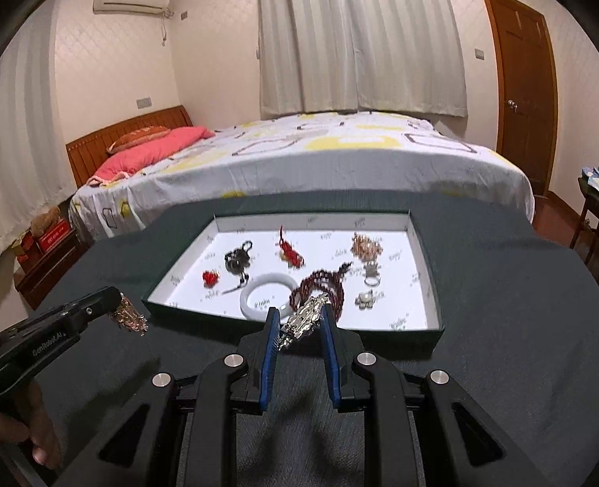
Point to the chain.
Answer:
(129,319)

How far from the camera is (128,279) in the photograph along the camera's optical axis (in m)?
0.34

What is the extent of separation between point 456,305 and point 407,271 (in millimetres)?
76

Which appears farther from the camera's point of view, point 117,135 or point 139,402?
point 117,135

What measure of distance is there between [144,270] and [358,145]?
21.76 inches

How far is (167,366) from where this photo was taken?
0.20 meters

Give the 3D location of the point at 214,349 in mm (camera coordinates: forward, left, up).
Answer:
(218, 87, -107)

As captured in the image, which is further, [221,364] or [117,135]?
[117,135]

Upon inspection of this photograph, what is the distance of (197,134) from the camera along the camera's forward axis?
4.800ft

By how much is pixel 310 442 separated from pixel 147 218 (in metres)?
0.89

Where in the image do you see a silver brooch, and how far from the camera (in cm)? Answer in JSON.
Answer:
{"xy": [303, 320], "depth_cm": 13.4}

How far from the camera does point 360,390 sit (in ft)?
0.21

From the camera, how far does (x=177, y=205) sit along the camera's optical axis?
26.21 inches

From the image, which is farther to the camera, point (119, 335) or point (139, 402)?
point (119, 335)

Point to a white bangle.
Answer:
[268,296]

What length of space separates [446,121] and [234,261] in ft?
6.55

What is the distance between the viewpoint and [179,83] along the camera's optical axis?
5.787 ft

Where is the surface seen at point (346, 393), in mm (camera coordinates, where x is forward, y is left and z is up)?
(62, -14, -46)

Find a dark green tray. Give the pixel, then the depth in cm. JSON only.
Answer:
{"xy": [430, 282], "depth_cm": 21.6}

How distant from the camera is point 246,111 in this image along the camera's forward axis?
73.52 inches

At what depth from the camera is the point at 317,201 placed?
0.50 meters
